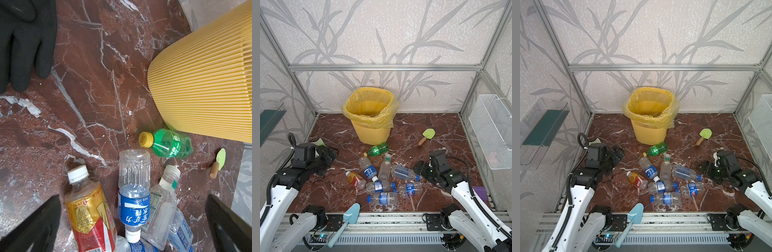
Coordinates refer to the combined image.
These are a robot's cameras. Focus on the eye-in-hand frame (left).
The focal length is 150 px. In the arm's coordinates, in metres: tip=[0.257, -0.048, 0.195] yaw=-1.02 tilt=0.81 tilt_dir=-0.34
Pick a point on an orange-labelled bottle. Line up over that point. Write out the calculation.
Orange-labelled bottle: at (89, 214)
Where the gripper would land: (56, 154)
Gap right in the image: about 0.031 m
Gap up in the image: about -0.078 m
Image right, in the arm's axes = (cos(yaw), sin(yaw)) = (cos(-1.02), sin(-1.02)) = (0.523, -0.852)
Image up, in the arm's axes = (-sin(yaw), cos(yaw)) = (0.852, 0.523)
Move = gap right * image right + gap up * image up = 0.031 * (0.523, -0.852) + (-0.078) * (0.852, 0.523) = (-0.050, -0.067) m
New position = tip + move = (0.257, -0.048) + (-0.050, -0.067) = (0.207, -0.115) m
Distance to move = sqrt((-0.050)^2 + (-0.067)^2) = 0.084 m
Already lined up (within 0.02 m)? 0.084 >= 0.02, so no
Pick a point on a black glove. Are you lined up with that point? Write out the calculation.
Black glove: at (7, 38)
Where the gripper would land: (56, 154)
Gap right in the image: about -0.062 m
Gap up in the image: about 0.148 m
Image right, in the arm's axes = (cos(yaw), sin(yaw)) = (cos(-1.02), sin(-1.02)) = (0.523, -0.852)
Image up, in the arm's axes = (-sin(yaw), cos(yaw)) = (0.852, 0.523)
Move = gap right * image right + gap up * image up = -0.062 * (0.523, -0.852) + 0.148 * (0.852, 0.523) = (0.094, 0.130) m
New position = tip + move = (0.257, -0.048) + (0.094, 0.130) = (0.351, 0.082) m
Distance to move = sqrt(0.094^2 + 0.130^2) = 0.160 m
Lined up (within 0.02 m)? 0.160 >= 0.02, so no
